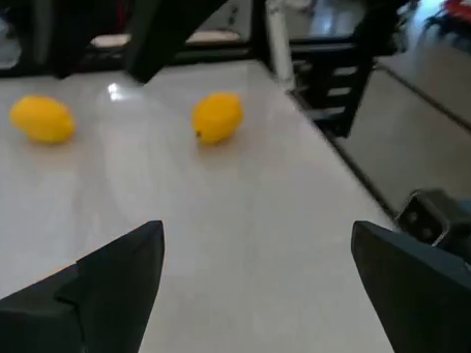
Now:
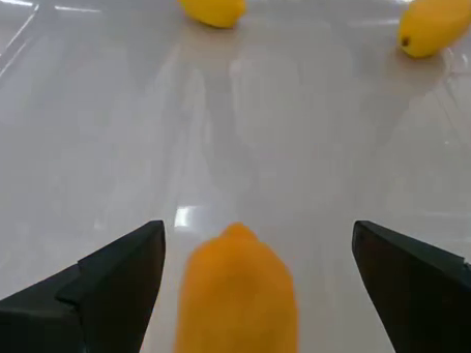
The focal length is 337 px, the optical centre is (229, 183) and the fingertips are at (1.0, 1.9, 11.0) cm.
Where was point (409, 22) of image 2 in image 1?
[197, 121]
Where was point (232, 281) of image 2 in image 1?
out of view
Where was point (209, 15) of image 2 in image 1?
[46, 133]
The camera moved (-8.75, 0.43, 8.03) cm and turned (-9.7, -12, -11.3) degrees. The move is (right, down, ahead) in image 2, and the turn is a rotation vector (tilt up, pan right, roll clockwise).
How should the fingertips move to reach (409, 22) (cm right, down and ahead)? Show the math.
Same point in image 1: (197, 121)
Lens distortion: small
Without the rotation = (197, 121) rotated by (9.7, 12, 11.3) degrees = (287, 61)
Shift in x = 287 - 409 = -122 px
Pixels from centre = 287 - 229 = 58 px
Depth = (focal length · move right - pixels from centre · move ahead) / shift = (337 · (-8.75) - 58 · 8.03) / (-122) = (-2948.75 - 465.74) / (-122) = -3414.49 / (-122) = 28.0 cm
Right of the camera ≈ 15.2 cm
Down from the camera ≈ -13.6 cm
Offset = (right, down, depth) - fingertips = (15.2, -13.6, 28.0) - (1.0, 1.9, 11.0) = (14.2, -15.5, 17.0) cm
Between the fingers? no
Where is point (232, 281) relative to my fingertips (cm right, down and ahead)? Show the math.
Same point in image 1: out of view, so can't triangulate
Depth ≈ 11.9 cm
Right of the camera = (x - centre x) · depth / focal length = (232 - 229) · 11.9 / 337 = 0.1 cm
Down from the camera = (y - centre y) · depth / focal length = (281 - 183) · 11.9 / 337 = 3.5 cm
Offset = (right, down, depth) - fingertips = (0.1, 3.5, 11.9) - (1.0, 1.9, 11.0) = (-0.9, 1.6, 0.9) cm
Between the fingers? maybe
